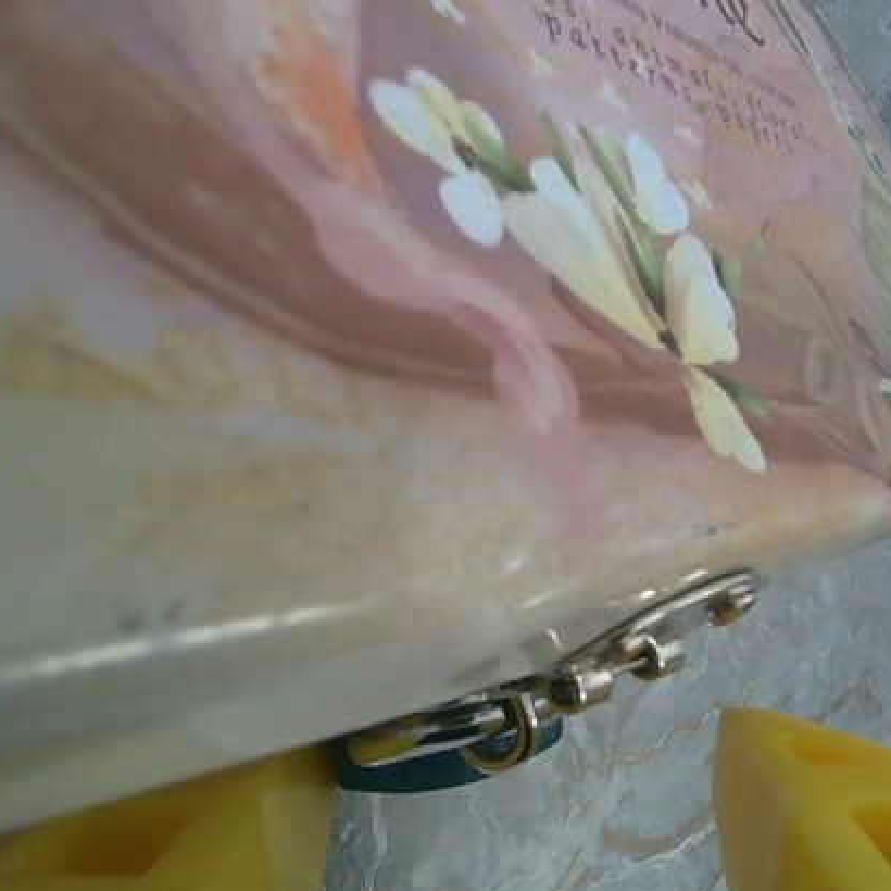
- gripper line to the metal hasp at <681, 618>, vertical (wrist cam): 29mm up
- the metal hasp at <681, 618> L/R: right
